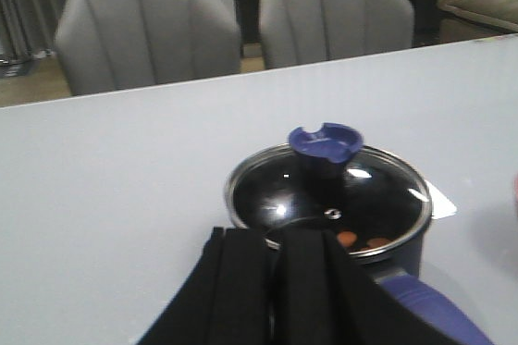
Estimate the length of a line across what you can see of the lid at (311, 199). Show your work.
Real span: about 16.6 cm
Endpoints: (225, 197), (431, 202)
Span in pixels = sqrt((431 - 225)^2 + (202 - 197)^2) = 206 px
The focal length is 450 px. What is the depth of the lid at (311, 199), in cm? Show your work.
Depth = focal length * real span / span in pixels = 450 * 16.6 / 206 = 36.3 cm
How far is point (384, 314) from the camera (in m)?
0.078
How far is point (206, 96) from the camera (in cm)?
82.7
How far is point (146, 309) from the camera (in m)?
0.395
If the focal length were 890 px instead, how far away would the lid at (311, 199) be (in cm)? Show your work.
Depth = focal length * real span / span in pixels = 890 * 16.6 / 206 = 71.7 cm
